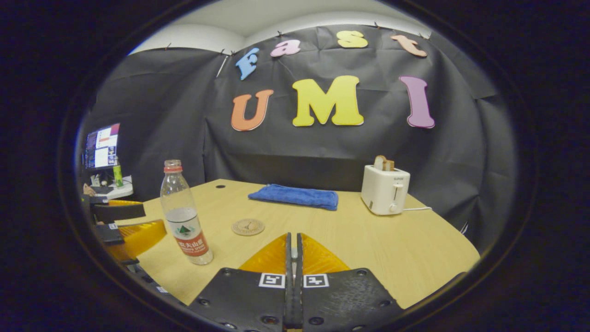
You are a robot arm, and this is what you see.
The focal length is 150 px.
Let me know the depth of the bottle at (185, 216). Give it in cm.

16.2 cm.

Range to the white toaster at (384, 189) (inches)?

15.4 in.

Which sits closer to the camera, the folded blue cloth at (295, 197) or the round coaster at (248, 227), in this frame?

The round coaster.

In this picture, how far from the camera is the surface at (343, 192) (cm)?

67.1 cm.

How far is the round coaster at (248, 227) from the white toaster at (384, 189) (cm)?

41.1 cm.

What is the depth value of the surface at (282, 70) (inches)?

27.6 in.

